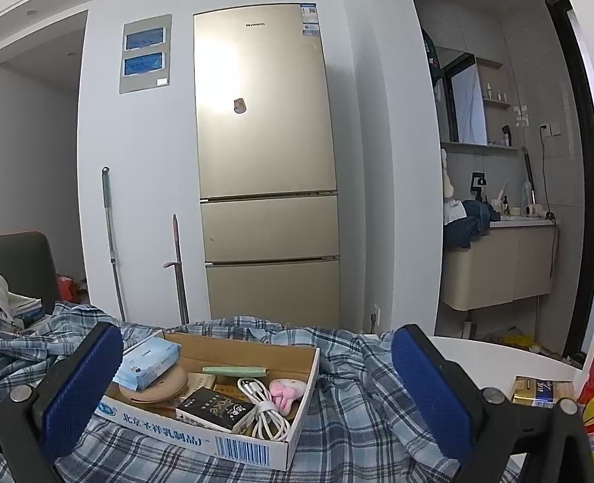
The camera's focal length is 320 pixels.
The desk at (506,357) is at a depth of 0.387 m.
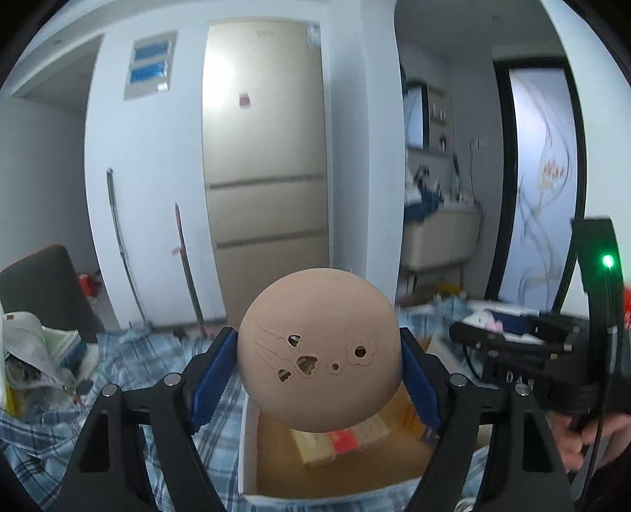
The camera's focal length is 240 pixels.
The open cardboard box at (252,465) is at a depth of 0.157 m.
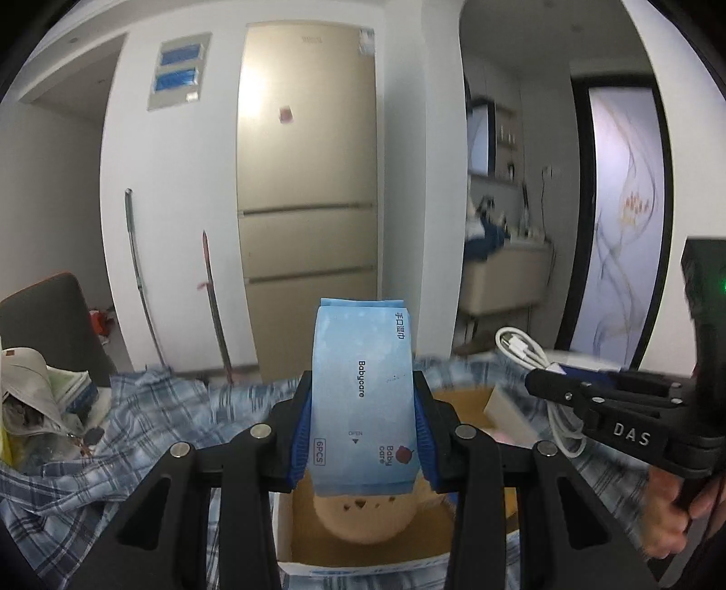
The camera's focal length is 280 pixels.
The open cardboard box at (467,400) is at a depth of 0.304 m.
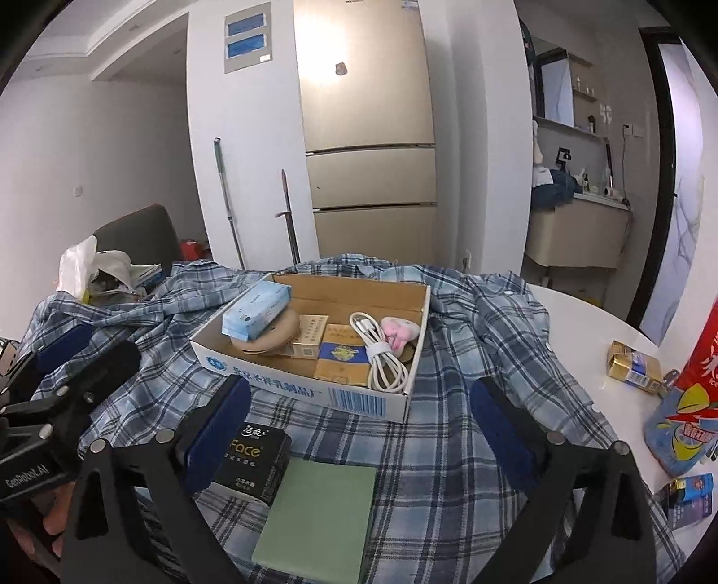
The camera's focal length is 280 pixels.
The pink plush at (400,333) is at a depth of 0.291 m.
